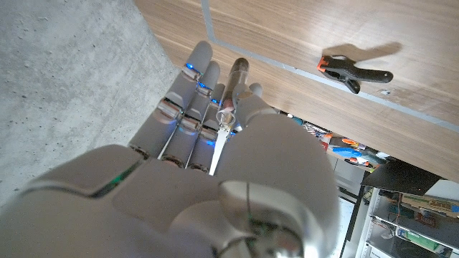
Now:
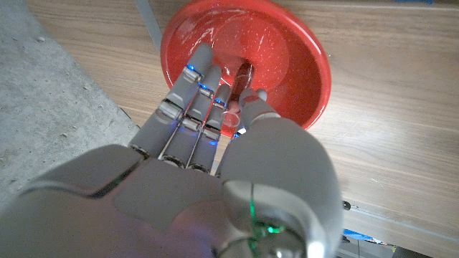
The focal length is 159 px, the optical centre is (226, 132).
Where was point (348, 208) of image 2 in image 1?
[388, 79]
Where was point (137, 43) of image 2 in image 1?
out of view
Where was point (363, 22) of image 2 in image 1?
out of view
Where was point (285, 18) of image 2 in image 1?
out of view
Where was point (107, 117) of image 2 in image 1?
out of view
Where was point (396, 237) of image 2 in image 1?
[401, 144]
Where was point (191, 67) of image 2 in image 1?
moved
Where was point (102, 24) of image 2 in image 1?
out of view
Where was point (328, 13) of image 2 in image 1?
out of view
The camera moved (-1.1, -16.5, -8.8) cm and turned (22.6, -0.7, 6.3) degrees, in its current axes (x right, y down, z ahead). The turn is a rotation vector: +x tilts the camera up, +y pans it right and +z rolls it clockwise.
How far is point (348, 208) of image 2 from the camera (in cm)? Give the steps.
In image 1: (388, 79)
Lens distortion: small, but non-square pixels can throw off triangulation
Depth ≈ 36.8 cm
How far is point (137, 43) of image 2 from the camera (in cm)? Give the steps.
In image 1: out of view, so can't triangulate
Depth ≈ 22.1 cm
